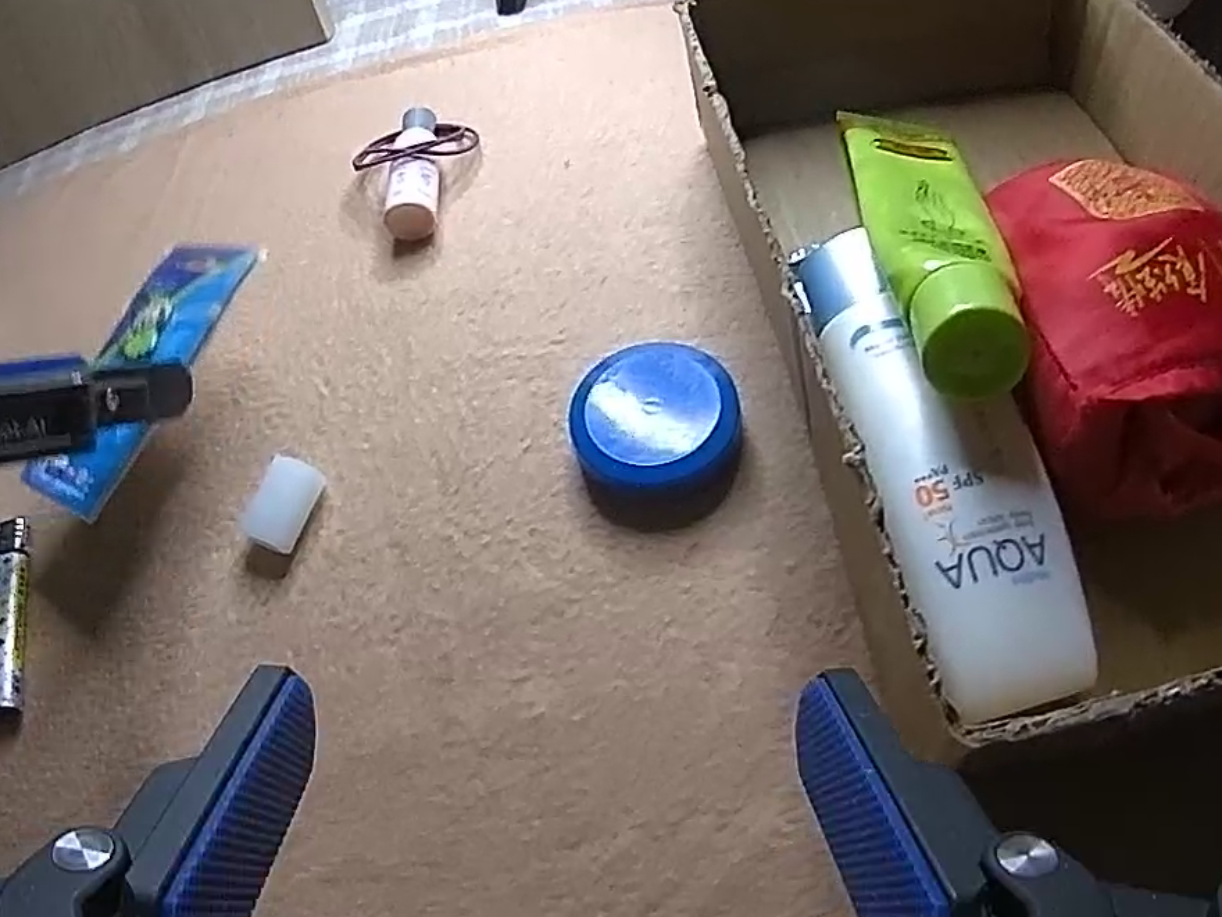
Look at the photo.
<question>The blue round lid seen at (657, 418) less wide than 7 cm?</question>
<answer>Yes</answer>
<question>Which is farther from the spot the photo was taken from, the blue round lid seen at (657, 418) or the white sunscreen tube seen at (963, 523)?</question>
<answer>The blue round lid is further away.</answer>
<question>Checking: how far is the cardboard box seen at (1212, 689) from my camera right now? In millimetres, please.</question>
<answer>Roughly 124 mm.</answer>
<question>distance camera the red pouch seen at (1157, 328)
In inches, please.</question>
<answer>Around 6.8 in.</answer>
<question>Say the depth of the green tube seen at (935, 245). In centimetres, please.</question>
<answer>The green tube seen at (935, 245) sits about 20.5 cm away.</answer>
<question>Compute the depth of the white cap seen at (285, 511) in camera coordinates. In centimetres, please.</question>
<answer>Close to 26.2 cm.</answer>
